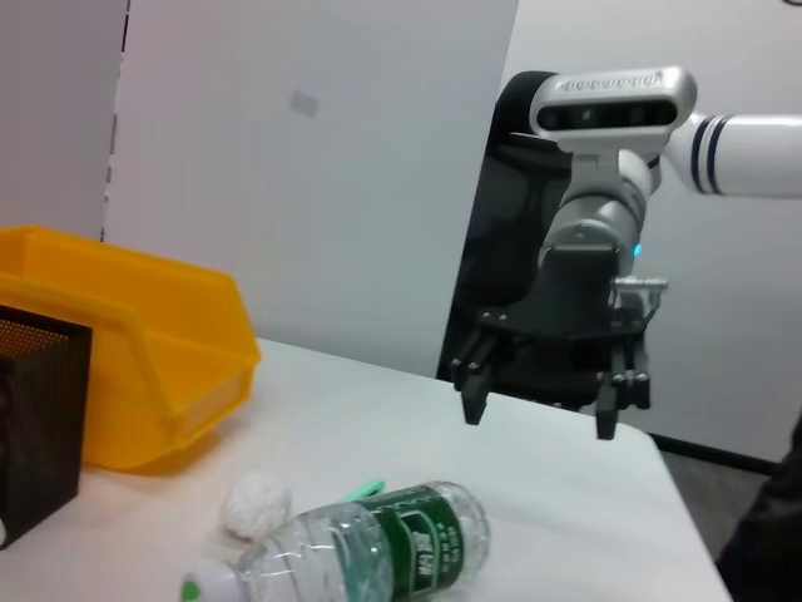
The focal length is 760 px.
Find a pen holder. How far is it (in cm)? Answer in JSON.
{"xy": [38, 415], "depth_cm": 41.6}
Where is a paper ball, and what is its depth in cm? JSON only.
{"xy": [253, 506], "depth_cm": 45.7}
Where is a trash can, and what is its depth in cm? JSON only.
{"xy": [127, 353], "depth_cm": 47.8}
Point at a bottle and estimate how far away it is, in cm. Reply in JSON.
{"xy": [377, 546], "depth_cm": 39.0}
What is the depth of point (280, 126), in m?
0.822
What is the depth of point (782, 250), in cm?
262.7
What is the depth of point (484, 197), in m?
2.307
